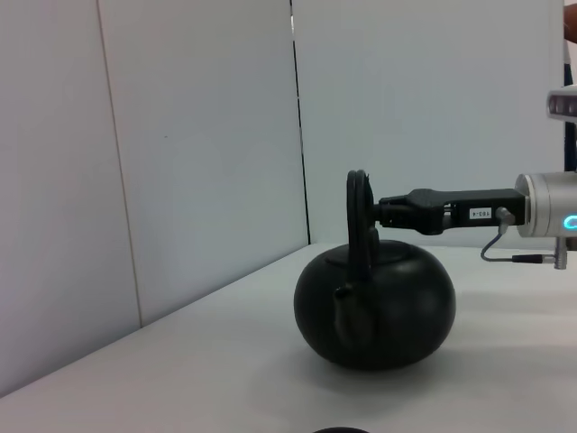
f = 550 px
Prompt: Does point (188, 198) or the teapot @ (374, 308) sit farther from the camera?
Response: Point (188, 198)

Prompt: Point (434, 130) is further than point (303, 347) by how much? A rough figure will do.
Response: About 32 cm

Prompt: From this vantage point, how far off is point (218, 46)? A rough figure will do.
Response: About 74 cm

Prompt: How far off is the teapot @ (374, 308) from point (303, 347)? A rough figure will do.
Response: About 14 cm

